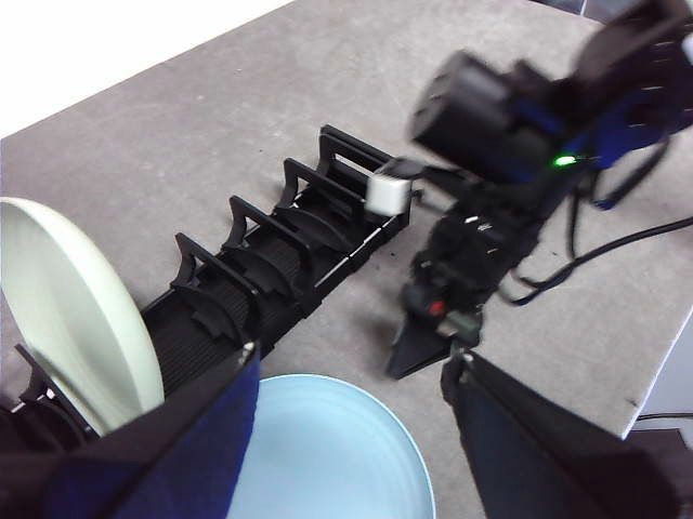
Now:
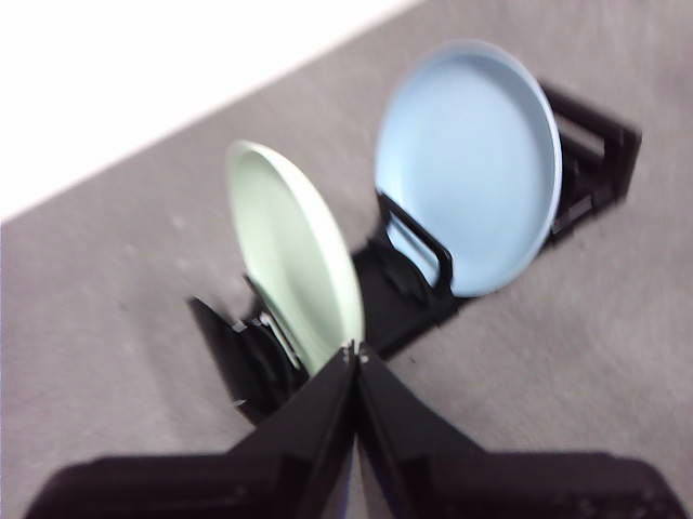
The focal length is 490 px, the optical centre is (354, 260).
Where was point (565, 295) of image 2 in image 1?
[368, 316]
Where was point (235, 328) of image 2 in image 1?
[12, 407]
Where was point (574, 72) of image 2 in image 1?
[357, 117]
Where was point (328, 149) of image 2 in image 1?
[120, 194]
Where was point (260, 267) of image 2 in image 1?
[39, 330]
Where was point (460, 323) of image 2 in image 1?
[275, 357]
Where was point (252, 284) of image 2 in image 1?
[29, 351]
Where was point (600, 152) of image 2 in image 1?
hidden
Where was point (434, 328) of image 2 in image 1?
hidden
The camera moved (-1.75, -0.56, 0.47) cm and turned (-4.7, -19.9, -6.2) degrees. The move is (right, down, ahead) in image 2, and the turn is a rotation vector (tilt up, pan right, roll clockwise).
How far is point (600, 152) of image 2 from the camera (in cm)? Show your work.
In image 1: hidden, so can't triangulate
Depth by eye ≈ 46.3 cm
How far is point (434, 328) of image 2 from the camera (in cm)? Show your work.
In image 1: hidden, so can't triangulate
Depth by eye ≈ 44.3 cm
